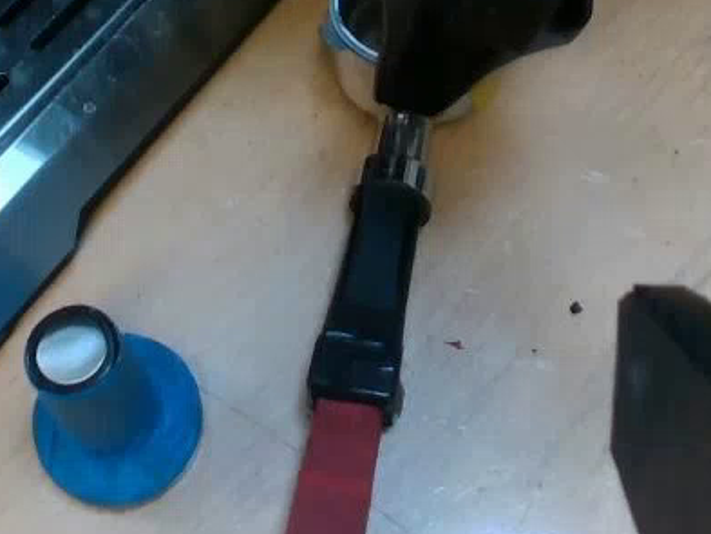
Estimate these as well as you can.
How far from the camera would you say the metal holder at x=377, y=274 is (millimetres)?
The camera is 330mm from the metal holder at x=377, y=274.

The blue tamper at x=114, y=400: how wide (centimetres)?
About 4.9cm.

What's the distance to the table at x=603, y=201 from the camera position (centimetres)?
Roughly 36.3cm.

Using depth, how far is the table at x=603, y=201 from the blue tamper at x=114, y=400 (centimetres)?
My estimate is 17.6cm.

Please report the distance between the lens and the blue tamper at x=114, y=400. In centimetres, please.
Roughly 28.6cm from the viewpoint.

